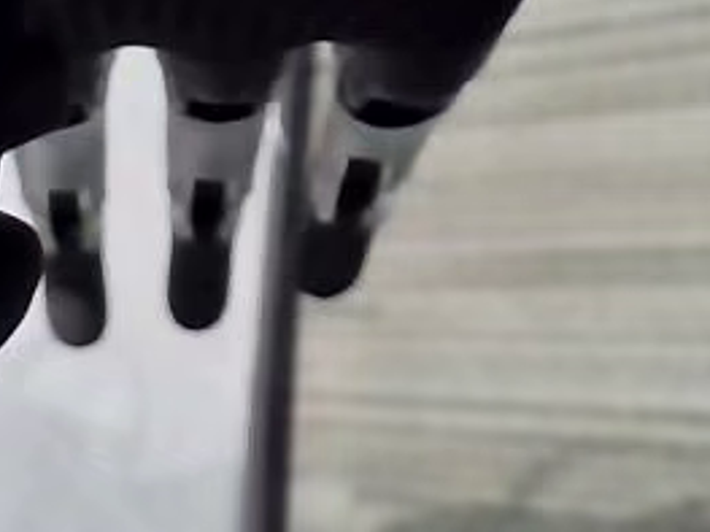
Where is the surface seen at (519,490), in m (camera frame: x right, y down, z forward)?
(0.120, 0.163, 0.613)

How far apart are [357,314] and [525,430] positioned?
0.158 meters

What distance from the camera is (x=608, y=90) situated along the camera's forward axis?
0.650m

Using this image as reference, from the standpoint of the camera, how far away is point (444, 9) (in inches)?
3.20

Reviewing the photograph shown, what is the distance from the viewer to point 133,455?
1.664 ft

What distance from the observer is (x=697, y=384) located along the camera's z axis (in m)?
0.589

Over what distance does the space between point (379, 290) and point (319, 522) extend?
196mm

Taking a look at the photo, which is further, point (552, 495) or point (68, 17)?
point (552, 495)

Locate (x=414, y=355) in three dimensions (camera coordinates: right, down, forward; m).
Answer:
(0.046, 0.070, 0.661)

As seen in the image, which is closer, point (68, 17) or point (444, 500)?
point (68, 17)

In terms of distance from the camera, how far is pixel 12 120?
0.180ft

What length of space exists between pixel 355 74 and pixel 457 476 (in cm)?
56.6

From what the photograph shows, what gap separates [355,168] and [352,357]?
55.5cm

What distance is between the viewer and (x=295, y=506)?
0.672 metres

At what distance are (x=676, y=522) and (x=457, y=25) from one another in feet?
1.854

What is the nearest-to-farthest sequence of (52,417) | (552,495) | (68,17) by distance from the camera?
(68,17) < (52,417) < (552,495)

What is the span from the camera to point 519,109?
670 mm

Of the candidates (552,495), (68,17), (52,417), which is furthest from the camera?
(552,495)

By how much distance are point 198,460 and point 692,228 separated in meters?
0.366

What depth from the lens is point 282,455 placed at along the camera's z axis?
68.3 cm

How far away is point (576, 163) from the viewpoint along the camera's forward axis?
64.8cm

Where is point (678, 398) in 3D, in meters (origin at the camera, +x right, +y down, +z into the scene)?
(0.211, 0.091, 0.592)

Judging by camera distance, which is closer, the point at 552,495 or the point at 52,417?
the point at 52,417
